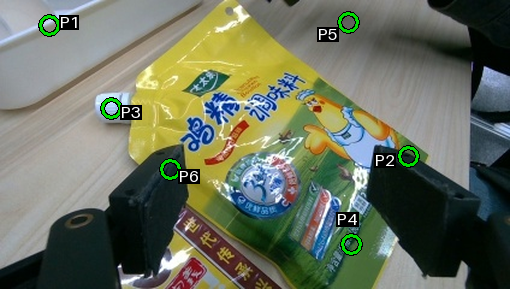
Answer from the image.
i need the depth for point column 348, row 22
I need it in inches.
11.8
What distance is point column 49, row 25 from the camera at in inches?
6.0
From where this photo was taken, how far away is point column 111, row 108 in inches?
6.6
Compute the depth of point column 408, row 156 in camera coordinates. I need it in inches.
3.5
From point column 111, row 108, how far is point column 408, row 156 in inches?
6.6
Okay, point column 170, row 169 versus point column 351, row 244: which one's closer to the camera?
point column 170, row 169
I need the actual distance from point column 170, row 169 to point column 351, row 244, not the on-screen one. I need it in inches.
4.2
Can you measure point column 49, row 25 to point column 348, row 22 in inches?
11.0
